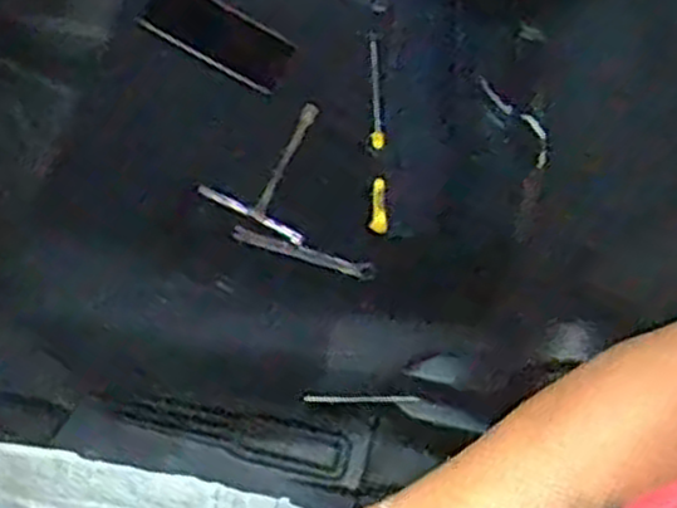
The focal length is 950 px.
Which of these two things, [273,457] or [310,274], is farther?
[273,457]

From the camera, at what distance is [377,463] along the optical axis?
1.079 m

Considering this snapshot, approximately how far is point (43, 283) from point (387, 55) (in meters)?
0.448

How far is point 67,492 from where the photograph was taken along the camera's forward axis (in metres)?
1.072

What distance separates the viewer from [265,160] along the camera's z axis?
997 mm

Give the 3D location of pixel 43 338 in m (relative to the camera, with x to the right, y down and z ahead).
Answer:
(-0.330, 0.095, 1.053)

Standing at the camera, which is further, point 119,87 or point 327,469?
point 327,469

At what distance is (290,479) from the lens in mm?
1076

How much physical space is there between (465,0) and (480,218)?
0.811 feet

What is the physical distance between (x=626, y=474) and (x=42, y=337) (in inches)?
29.37

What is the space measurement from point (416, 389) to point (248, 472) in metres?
0.241

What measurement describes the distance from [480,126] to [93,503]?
1.984 ft

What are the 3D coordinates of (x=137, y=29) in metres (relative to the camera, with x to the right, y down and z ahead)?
(-0.211, -0.235, 0.990)

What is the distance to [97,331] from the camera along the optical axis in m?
1.037

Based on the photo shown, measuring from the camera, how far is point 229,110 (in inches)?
39.35

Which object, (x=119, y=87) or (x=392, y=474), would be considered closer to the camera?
(x=119, y=87)

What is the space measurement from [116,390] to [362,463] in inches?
11.61

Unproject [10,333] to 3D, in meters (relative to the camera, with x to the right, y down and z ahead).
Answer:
(-0.367, 0.089, 1.053)

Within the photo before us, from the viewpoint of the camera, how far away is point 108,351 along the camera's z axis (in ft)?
3.465

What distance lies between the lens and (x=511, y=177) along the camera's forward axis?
1025mm

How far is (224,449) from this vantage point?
1.088 meters
